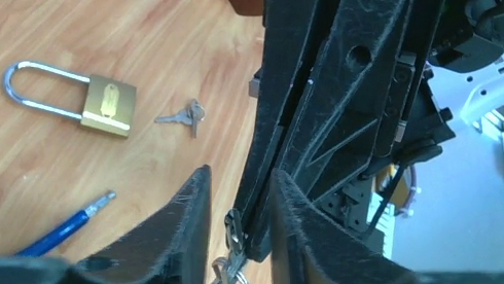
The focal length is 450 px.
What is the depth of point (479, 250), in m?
0.634
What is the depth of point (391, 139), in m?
0.197
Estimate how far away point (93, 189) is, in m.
0.384
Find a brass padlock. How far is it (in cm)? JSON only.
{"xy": [110, 99], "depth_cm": 41.6}
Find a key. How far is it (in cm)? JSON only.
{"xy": [195, 109], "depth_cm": 47.7}
